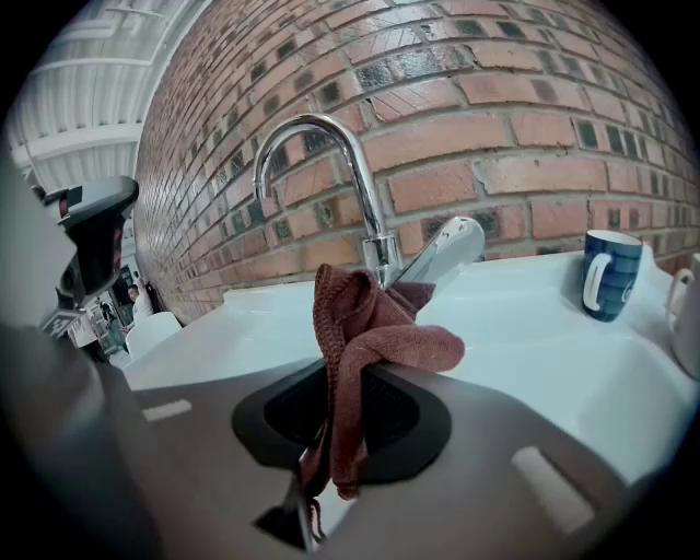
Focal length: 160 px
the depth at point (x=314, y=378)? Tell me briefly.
Around 8.1 cm.

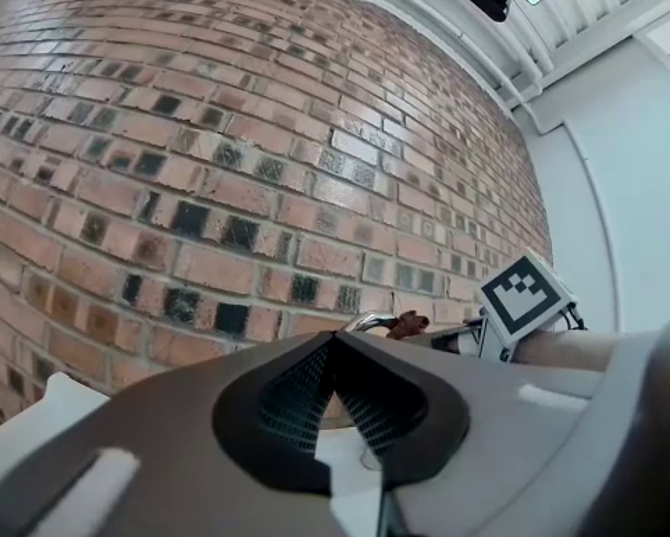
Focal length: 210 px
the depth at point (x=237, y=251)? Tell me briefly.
Around 29.1 cm.

